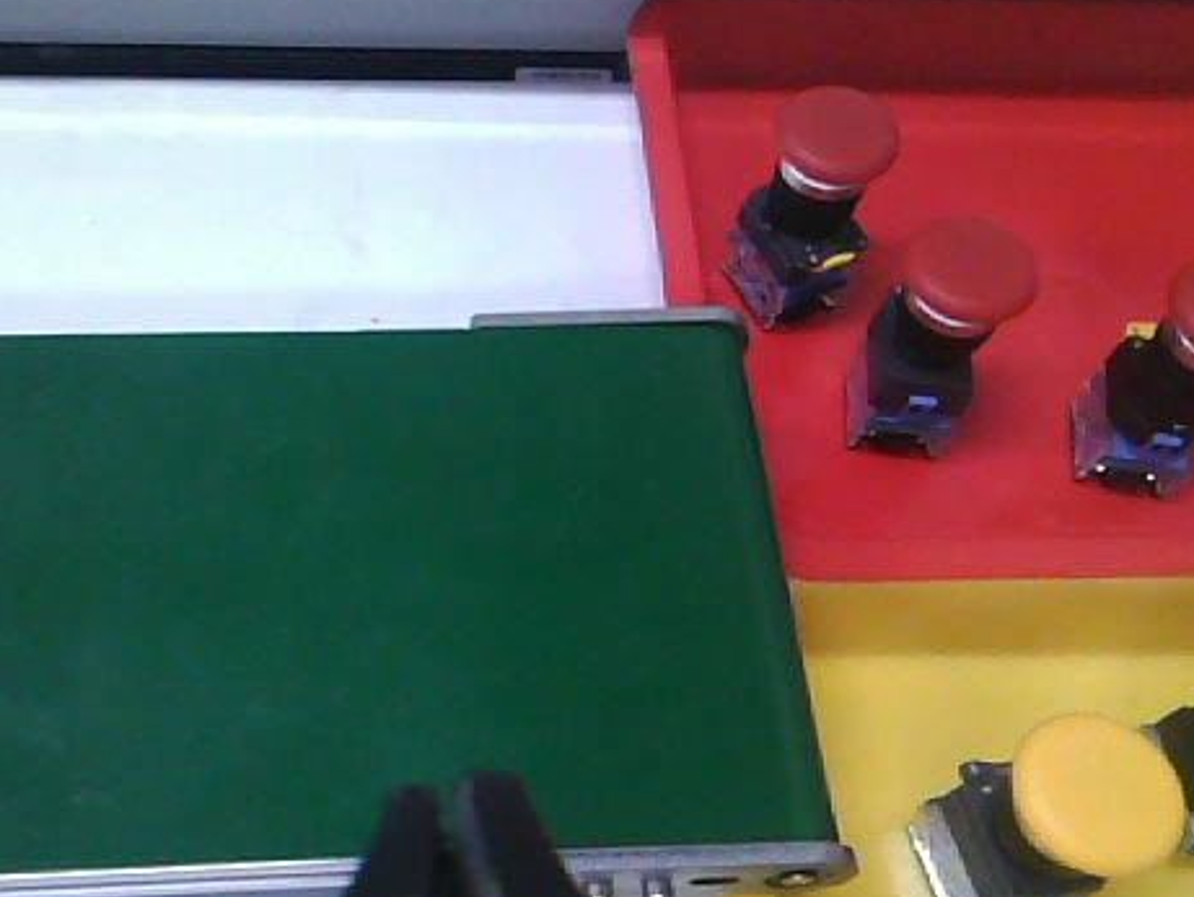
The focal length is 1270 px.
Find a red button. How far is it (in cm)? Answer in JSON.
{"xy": [835, 133], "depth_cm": 39.0}
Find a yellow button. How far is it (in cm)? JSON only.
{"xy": [1094, 789], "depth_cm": 29.2}
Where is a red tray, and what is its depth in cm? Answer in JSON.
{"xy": [1112, 128], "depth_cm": 50.3}
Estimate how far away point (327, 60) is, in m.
0.51
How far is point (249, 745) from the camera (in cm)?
30.0
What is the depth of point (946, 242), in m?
0.37
